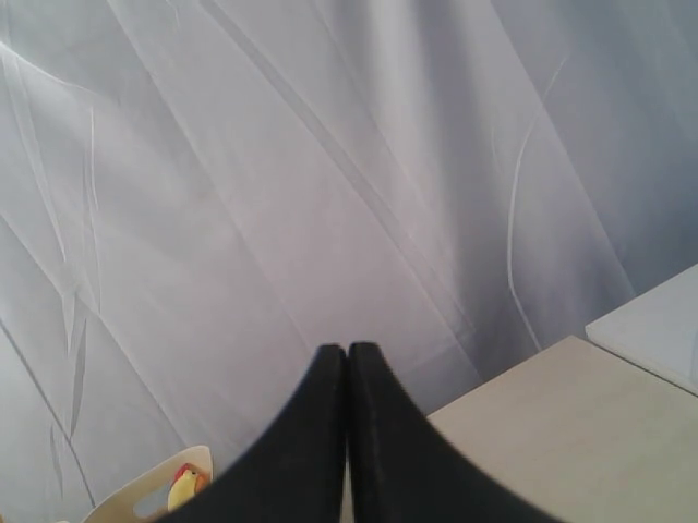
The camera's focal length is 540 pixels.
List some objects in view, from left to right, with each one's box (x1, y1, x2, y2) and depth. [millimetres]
- white plastic curtain: [0, 0, 698, 523], 827 mm
- beige tray: [83, 446, 213, 523], 700 mm
- yellow and red toy: [167, 463, 209, 511], 691 mm

